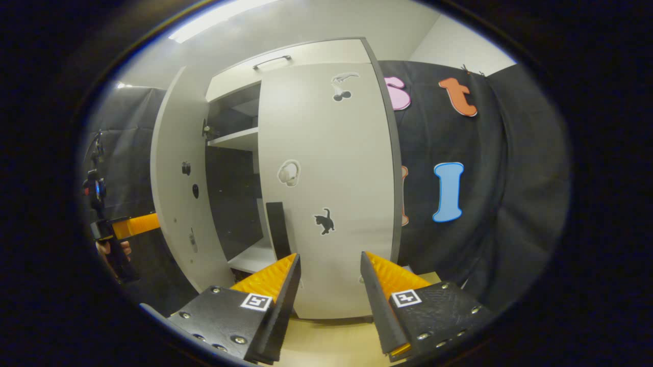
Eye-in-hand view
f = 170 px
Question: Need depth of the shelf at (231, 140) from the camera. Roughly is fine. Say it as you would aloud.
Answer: three hundred ninety-four millimetres

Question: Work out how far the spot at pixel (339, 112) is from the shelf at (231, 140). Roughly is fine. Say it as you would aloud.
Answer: three hundred fourteen millimetres

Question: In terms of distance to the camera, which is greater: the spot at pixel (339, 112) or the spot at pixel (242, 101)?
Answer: the spot at pixel (242, 101)

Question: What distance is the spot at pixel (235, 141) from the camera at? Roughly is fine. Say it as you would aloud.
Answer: four hundred eighteen millimetres

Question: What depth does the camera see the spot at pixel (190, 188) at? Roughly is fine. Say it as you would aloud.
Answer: three hundred sixteen millimetres

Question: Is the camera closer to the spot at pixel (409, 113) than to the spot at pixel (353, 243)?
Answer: no

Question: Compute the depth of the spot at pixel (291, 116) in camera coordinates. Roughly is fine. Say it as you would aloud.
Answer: three hundred seven millimetres

